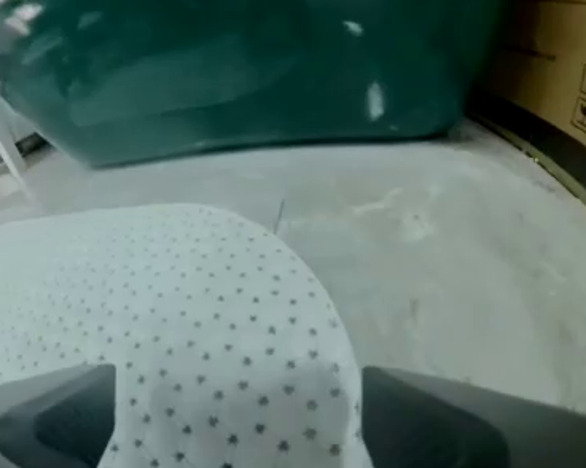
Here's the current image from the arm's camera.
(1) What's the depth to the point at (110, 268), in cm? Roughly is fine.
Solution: ~17 cm
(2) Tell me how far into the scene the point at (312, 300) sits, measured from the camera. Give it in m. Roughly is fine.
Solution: ~0.15 m
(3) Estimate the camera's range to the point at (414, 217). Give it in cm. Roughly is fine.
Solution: ~22 cm
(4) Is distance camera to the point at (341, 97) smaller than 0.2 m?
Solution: No
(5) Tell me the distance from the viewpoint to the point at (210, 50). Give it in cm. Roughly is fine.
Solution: ~23 cm
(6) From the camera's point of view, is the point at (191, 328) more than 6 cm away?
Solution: Yes
